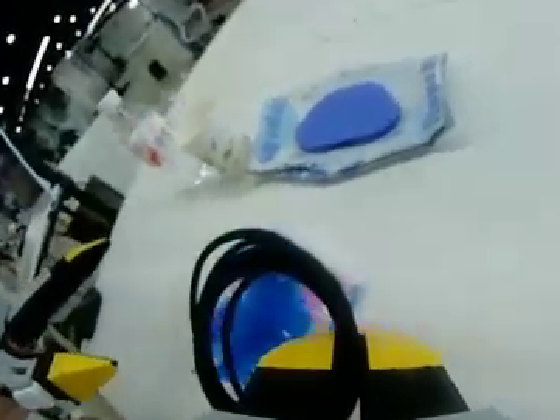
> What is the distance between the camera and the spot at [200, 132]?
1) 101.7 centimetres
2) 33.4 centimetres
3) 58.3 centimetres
2
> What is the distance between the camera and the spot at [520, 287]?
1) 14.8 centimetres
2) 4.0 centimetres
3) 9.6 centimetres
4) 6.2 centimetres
1
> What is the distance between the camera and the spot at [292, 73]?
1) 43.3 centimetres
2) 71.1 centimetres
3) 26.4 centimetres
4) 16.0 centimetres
1
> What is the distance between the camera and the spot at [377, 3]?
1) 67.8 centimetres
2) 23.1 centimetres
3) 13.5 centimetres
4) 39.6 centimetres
4
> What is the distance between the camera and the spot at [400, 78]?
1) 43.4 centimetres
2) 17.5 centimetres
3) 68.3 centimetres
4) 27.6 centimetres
4
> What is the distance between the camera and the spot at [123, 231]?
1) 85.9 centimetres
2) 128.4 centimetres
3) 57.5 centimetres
3
